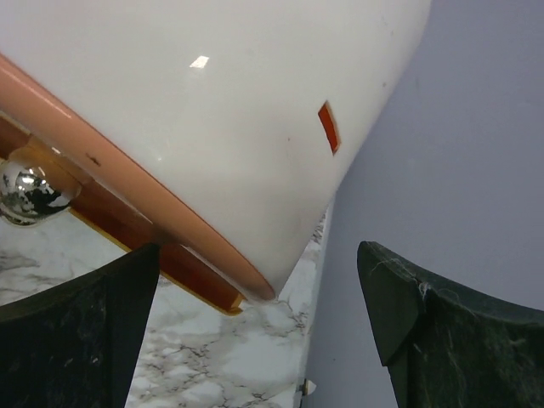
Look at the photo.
Seen from the camera, the spot at pixel column 432, row 47 lies at a depth of 41.3 cm.
Seen from the camera, the spot at pixel column 23, row 337 lies at a depth of 6.6 cm.
Seen from the camera, the spot at pixel column 135, row 300 lies at a depth of 12.1 cm.
Seen from the camera, the spot at pixel column 218, row 93 lies at a depth of 8.7 cm.
